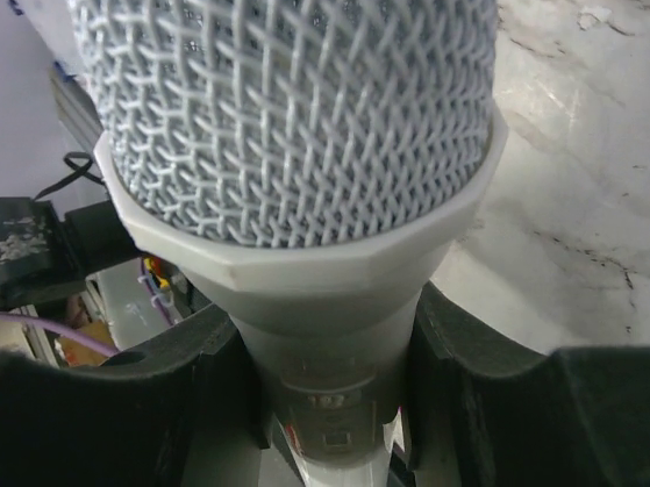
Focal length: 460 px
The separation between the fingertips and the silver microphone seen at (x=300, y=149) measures 4 inches.
